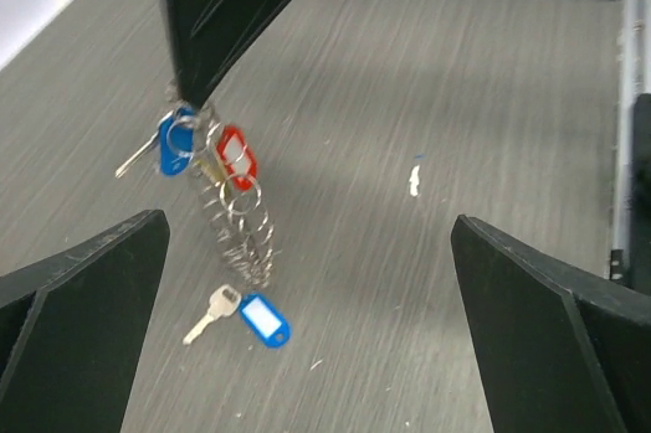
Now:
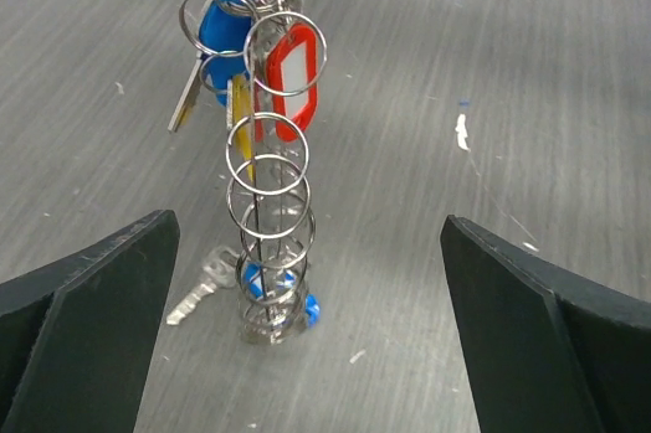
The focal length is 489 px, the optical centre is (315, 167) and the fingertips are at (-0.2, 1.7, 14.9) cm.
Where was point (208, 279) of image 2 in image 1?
[212, 311]
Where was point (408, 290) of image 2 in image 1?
[359, 313]
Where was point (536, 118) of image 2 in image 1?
[479, 164]
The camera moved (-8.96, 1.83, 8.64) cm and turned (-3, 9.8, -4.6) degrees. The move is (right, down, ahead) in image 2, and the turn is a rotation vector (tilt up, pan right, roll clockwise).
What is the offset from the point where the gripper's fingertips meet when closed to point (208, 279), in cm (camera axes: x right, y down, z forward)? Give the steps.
In image 1: (212, 311)
Lens distortion: small
Corrected for the turn = (212, 311) rotated by (3, -9.8, 4.6) degrees = (112, 278)
Parallax in x = 112 − 208 = -96 px
Pixels from centre = 112 − 315 = -203 px
Depth = (focal length × move right − pixels from centre × move ahead) ÷ parallax = (489 × (-8.96) − (-203) × 8.64) ÷ (-96) = (-4381.44 − (-1753.92)) ÷ (-96) = -2627.52 ÷ (-96) = 27.4 cm
Right of the camera = (x − centre x) × depth ÷ focal length = (208 − 315) × 27.4 ÷ 489 = -6.0 cm
Down from the camera = (y − centre y) × depth ÷ focal length = (279 − 167) × 27.4 ÷ 489 = 6.3 cm
Offset = (right, down, depth) − fingertips = (-6.0, 6.3, 27.4) − (-0.2, 1.7, 14.9) = (-5.8, 4.6, 12.5) cm
Is that point where the fingertips would close? no
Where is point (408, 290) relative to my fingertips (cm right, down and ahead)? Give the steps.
In image 1: (359, 313)
Lens distortion: small
Corrected for the turn = (359, 313) rotated by (3, -9.8, 4.6) degrees = (264, 285)
Parallax in x = 264 − 408 = -144 px
Pixels from centre = 264 − 315 = -51 px
Depth = (focal length × move right − pixels from centre × move ahead) ÷ parallax = (489 × (-8.96) − (-51) × 8.64) ÷ (-144) = (-4381.44 − (-440.64)) ÷ (-144) = -3940.8 ÷ (-144) = 27.4 cm
Right of the camera = (x − centre x) × depth ÷ focal length = (408 − 315) × 27.4 ÷ 489 = 5.2 cm
Down from the camera = (y − centre y) × depth ÷ focal length = (290 − 167) × 27.4 ÷ 489 = 6.9 cm
Offset = (right, down, depth) − fingertips = (5.2, 6.9, 27.4) − (-0.2, 1.7, 14.9) = (5.4, 5.2, 12.5) cm
Is that point where the fingertips would close? no
